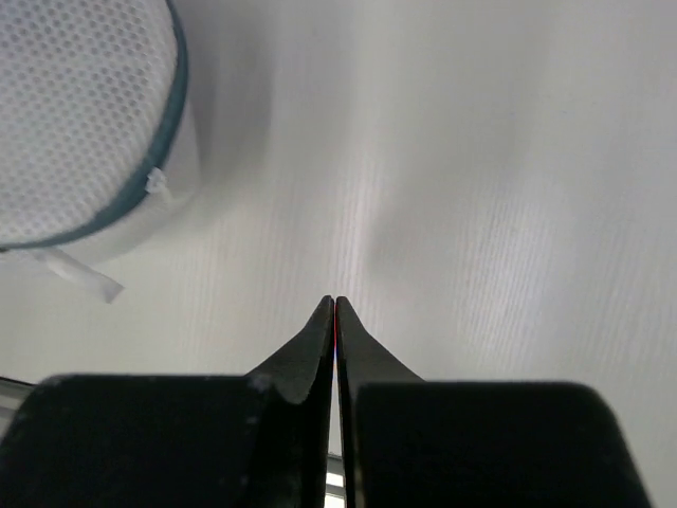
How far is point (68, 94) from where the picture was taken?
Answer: Roughly 6.6 inches from the viewpoint.
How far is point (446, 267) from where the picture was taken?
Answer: Roughly 10.8 inches from the viewpoint.
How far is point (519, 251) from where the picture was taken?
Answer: Roughly 10.4 inches from the viewpoint.
